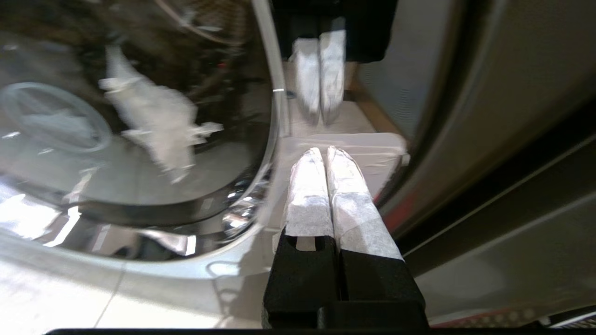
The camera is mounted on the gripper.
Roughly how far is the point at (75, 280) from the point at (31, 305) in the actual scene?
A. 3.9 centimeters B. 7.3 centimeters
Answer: B
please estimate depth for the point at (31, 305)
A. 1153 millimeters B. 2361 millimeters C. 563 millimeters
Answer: C
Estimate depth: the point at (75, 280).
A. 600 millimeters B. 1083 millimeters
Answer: A
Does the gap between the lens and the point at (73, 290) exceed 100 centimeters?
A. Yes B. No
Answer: B
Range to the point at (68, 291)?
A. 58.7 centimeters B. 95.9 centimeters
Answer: A
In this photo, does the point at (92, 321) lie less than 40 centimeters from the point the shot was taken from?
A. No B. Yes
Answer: A
